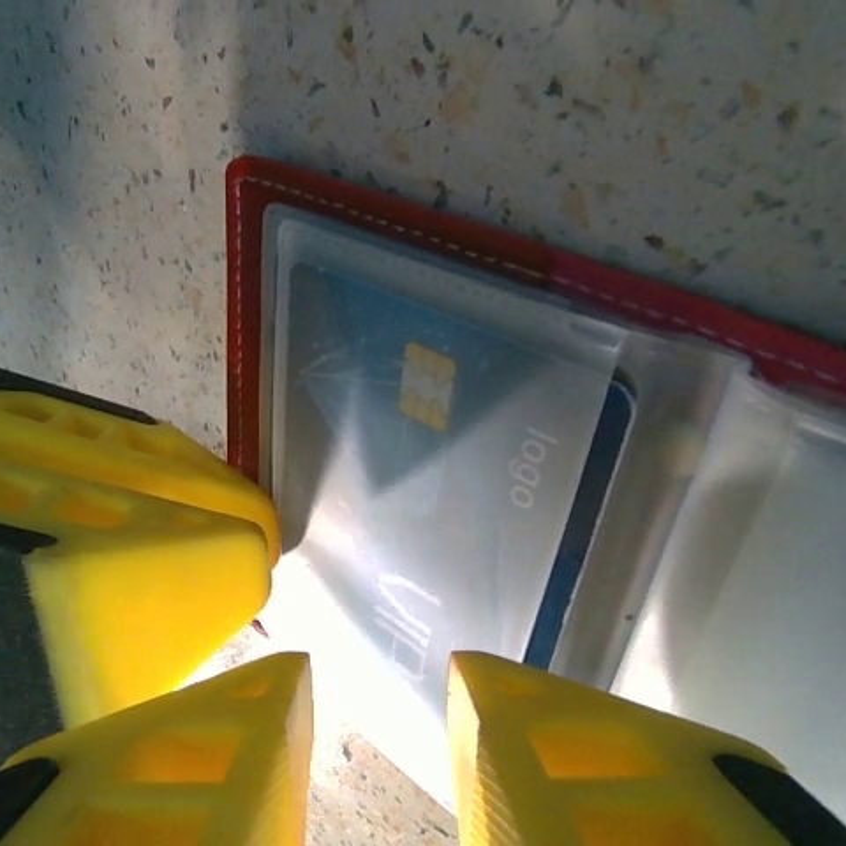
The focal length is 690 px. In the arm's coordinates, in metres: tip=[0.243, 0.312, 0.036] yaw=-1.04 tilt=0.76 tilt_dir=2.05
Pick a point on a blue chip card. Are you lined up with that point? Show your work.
Blue chip card: pixel (422, 467)
Spot straight below the gripper: (457, 624)
Offset right in the picture ≈ -0.008 m
Offset up in the picture ≈ 0.024 m
Picture right, in the arm's axes = (cos(yaw), sin(yaw)) = (cos(-1.04), sin(-1.04)) = (0.506, -0.862)
Picture up, in the arm's axes = (-sin(yaw), cos(yaw)) = (0.862, 0.506)
Move = offset right · picture right + offset up · picture up = -0.008 · (0.506, -0.862) + 0.024 · (0.862, 0.506) = (0.017, 0.019) m
New position = tip + move = (0.243, 0.312) + (0.017, 0.019) = (0.260, 0.331) m
Length of the move = √(0.017² + 0.019²) = 0.025 m
Lined up (within 0.02 m)? 0.025 ≥ 0.02, so no
